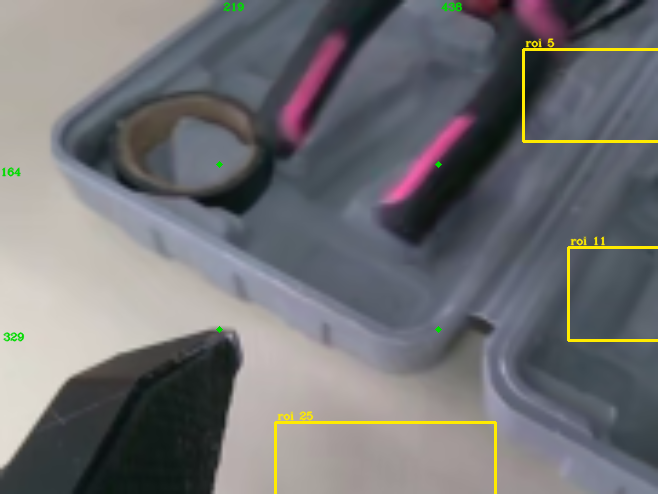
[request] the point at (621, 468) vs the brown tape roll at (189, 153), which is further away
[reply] The brown tape roll at (189, 153) is more distant.
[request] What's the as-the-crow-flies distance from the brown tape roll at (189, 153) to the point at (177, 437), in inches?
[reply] I'd say 6.0 inches.
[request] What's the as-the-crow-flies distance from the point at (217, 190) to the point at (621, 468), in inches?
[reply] That's roughly 4.8 inches.
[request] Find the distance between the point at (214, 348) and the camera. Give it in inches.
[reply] The camera is 3.8 inches from the point at (214, 348).
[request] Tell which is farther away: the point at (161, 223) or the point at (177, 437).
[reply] The point at (161, 223), it's more distant.
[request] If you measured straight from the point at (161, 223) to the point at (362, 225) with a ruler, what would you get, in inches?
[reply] About 2.0 inches apart.
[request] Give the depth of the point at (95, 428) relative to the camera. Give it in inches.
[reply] 2.8 inches or so.
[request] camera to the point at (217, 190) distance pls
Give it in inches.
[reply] Roughly 8.4 inches.
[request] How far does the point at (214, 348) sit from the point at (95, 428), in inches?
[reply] Roughly 1.0 inches.
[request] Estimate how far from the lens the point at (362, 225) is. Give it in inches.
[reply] It's roughly 8.5 inches from the lens.
